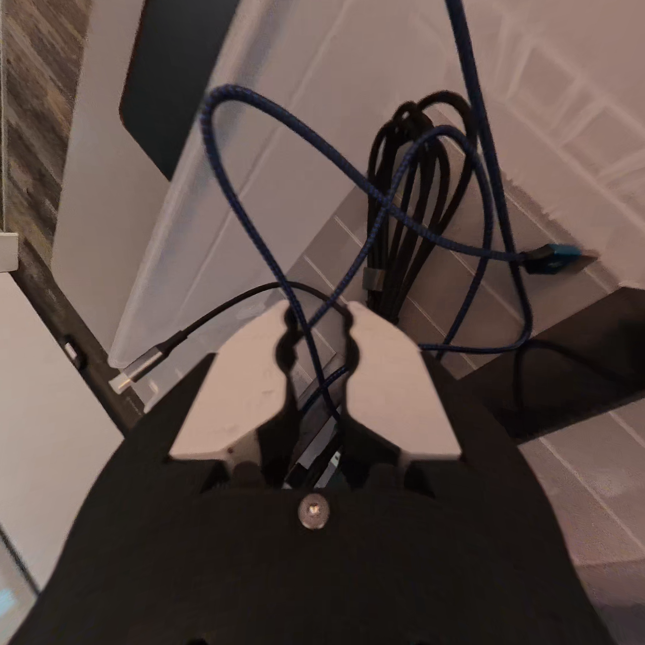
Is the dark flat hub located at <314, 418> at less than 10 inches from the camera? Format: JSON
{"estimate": true}
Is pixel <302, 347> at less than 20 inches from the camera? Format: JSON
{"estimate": true}
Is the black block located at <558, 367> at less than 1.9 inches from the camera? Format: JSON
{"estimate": false}
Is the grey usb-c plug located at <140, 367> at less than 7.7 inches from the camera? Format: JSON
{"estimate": true}
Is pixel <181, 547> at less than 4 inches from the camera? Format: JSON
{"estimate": true}
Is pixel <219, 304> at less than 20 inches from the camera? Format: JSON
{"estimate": true}
